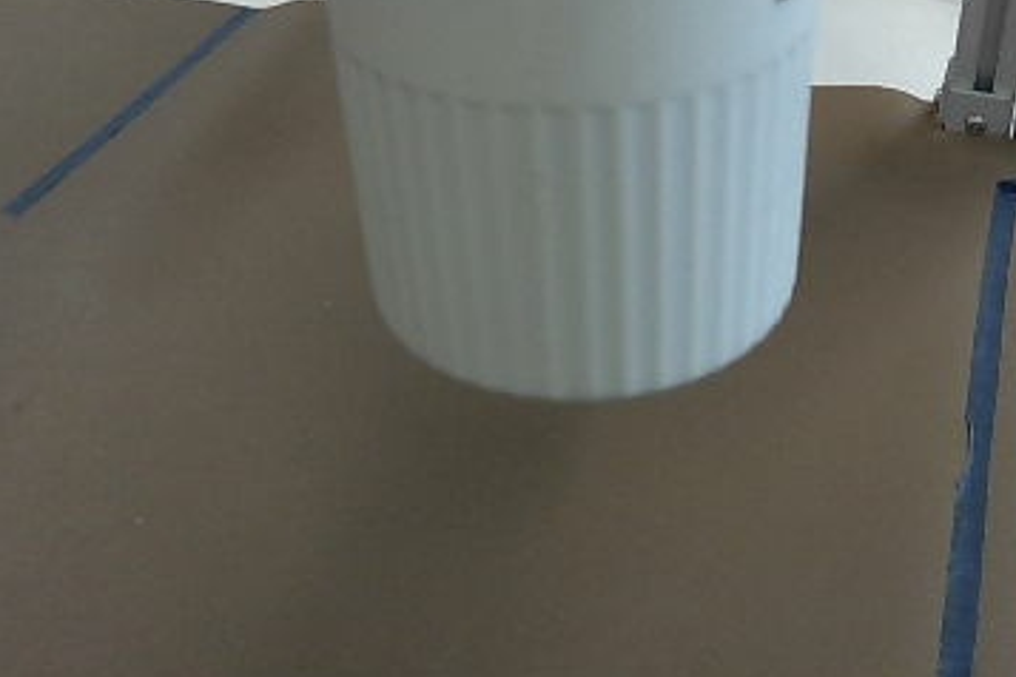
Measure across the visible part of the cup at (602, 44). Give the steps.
Real size ≈ 7.8 cm
Edge pixels: (334, 44), (812, 44)
Apparent size = 812 - 334 = 478 px
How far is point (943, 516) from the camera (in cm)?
42.5
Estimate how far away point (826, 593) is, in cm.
39.8
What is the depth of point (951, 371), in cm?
48.1
